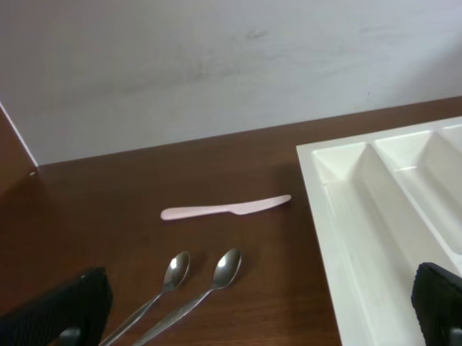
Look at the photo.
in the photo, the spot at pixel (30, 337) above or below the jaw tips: below
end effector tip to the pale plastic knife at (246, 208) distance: 0.317 m
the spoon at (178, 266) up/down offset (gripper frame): 0.165 m down
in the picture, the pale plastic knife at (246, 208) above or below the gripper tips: above
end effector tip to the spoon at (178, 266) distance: 0.261 m
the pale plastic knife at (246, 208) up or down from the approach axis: down
